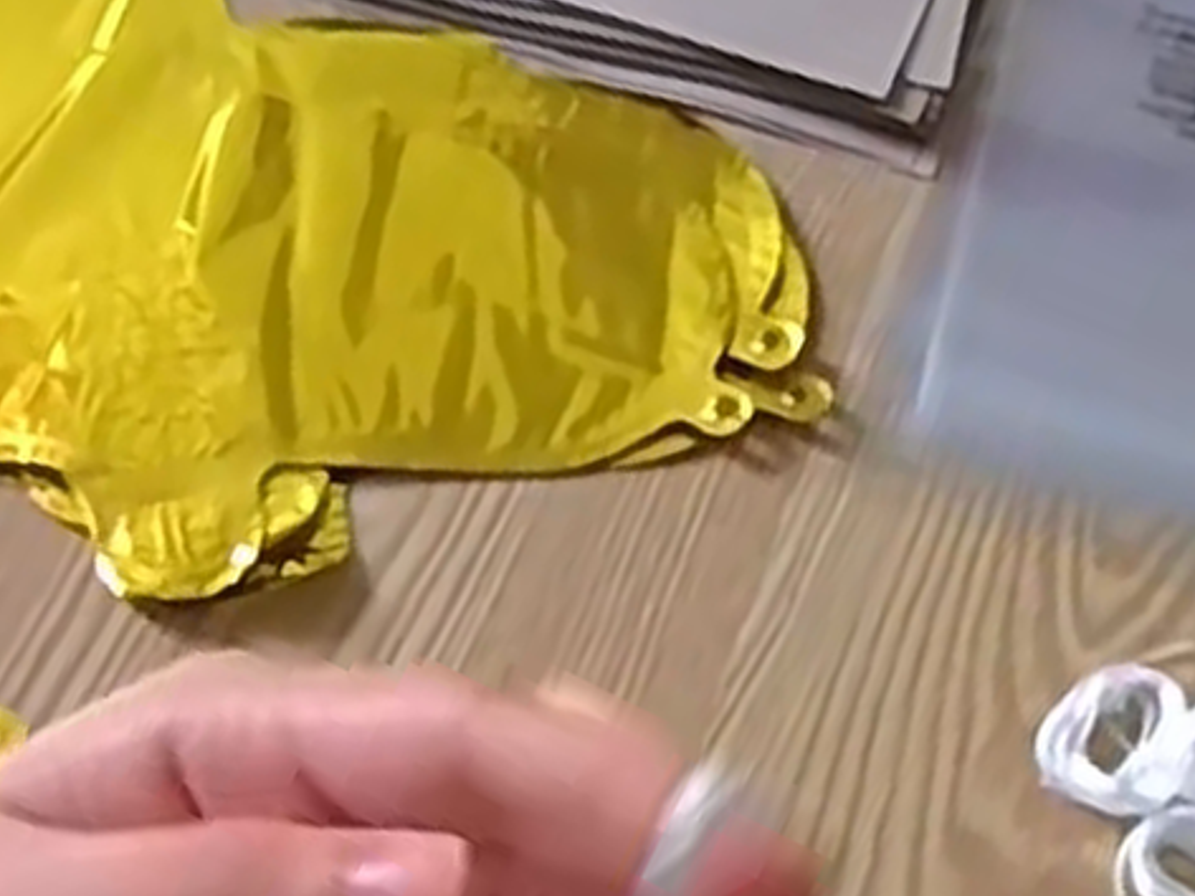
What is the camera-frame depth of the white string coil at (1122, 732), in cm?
43.3
